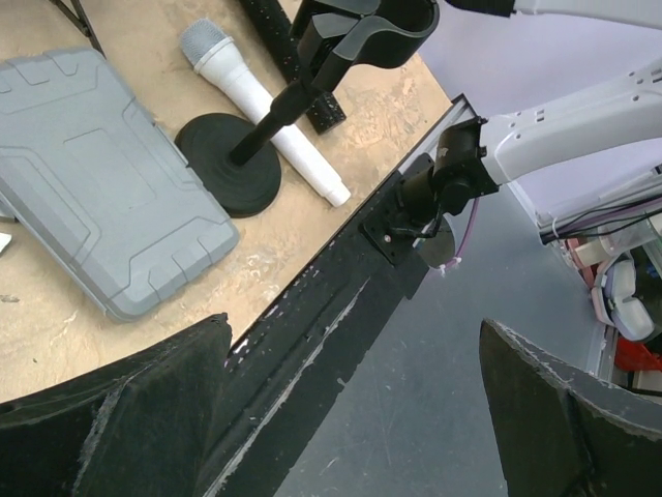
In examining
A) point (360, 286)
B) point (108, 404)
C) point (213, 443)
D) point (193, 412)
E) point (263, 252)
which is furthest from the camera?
point (360, 286)

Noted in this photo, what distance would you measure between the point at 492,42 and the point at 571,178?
0.274 m

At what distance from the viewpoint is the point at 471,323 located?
0.604m

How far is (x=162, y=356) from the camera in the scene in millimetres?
106

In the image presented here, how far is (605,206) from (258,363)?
64.0 centimetres

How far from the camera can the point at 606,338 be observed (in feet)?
2.732

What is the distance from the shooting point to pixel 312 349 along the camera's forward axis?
1.477 ft

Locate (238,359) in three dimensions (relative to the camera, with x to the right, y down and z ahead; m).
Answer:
(-0.082, 0.100, 0.407)

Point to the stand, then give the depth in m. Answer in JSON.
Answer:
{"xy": [234, 166], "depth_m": 0.447}

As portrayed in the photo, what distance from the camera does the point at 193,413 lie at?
0.395 feet

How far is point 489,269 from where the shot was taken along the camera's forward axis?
668 millimetres

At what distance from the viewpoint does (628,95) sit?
0.364 metres

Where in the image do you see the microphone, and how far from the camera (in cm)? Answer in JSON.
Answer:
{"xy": [254, 104], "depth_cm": 47.1}

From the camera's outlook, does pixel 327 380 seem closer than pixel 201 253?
No

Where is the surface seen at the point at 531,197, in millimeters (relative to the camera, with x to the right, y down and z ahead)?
(381, -98, 810)

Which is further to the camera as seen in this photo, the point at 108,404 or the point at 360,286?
the point at 360,286

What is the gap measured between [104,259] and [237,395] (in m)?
0.158

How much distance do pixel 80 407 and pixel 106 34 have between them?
17.54 inches

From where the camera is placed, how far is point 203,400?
0.416ft
